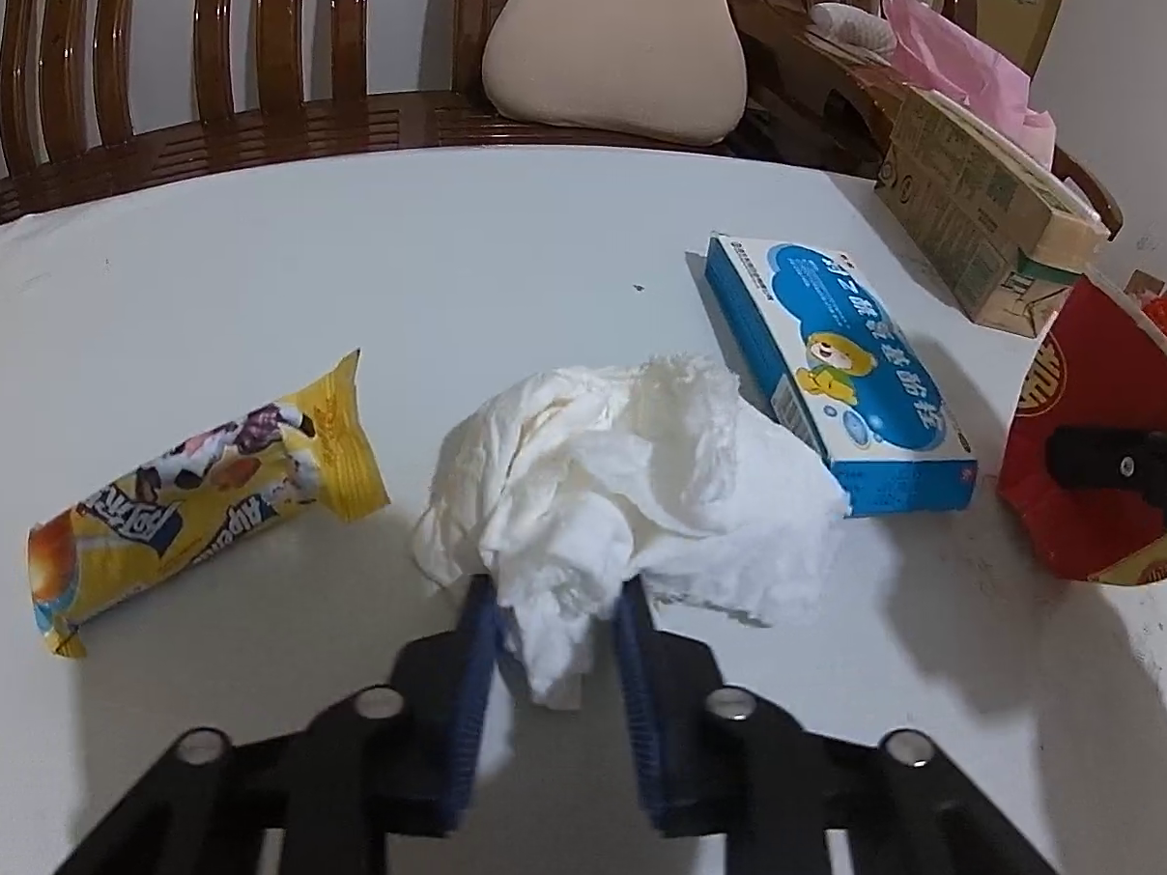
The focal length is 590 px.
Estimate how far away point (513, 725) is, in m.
0.114
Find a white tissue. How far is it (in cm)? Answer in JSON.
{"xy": [589, 479], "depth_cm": 11.2}
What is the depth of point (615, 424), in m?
0.121
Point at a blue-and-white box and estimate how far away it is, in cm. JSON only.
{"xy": [831, 362], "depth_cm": 16.2}
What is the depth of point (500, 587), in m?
0.107
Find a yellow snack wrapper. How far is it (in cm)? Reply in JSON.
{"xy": [246, 475], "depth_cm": 11.6}
